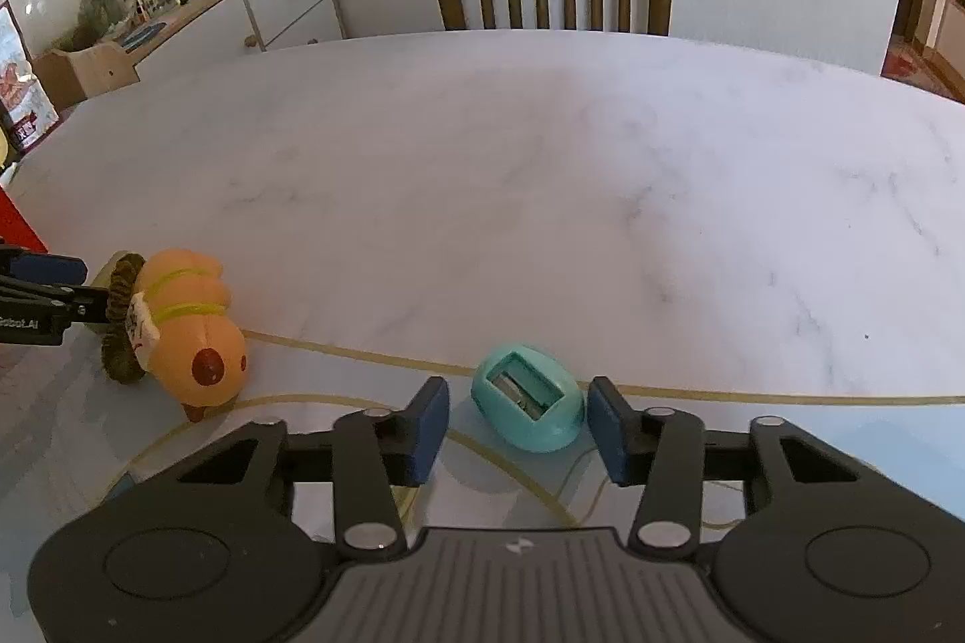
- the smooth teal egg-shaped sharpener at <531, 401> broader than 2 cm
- yes
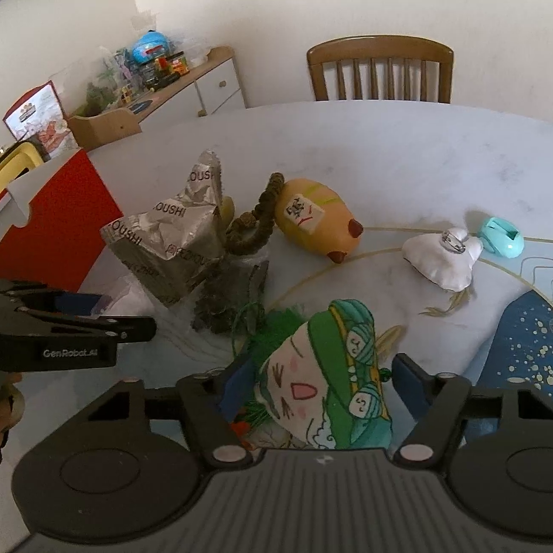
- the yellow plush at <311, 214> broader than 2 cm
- yes
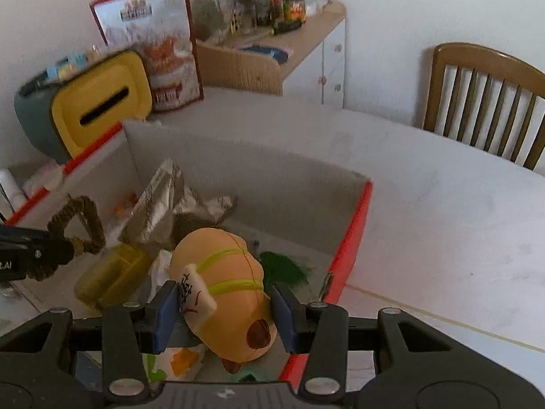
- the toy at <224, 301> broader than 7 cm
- no
